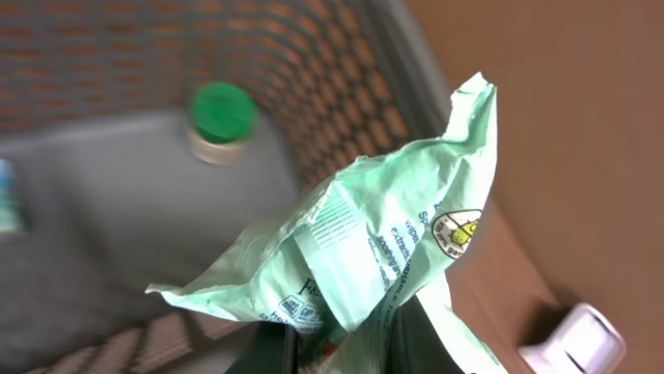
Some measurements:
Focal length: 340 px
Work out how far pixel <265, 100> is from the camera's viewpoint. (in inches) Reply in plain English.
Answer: Pixel <265, 100> sits about 17.8 inches away.
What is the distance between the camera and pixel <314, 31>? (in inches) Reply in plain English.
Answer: Its depth is about 13.2 inches.
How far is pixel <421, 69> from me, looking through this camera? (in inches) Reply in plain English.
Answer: The camera is 10.3 inches from pixel <421, 69>.
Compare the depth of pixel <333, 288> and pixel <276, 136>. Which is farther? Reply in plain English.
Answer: Probably pixel <276, 136>.
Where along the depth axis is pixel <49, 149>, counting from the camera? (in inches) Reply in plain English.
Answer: Maybe 14.0 inches.
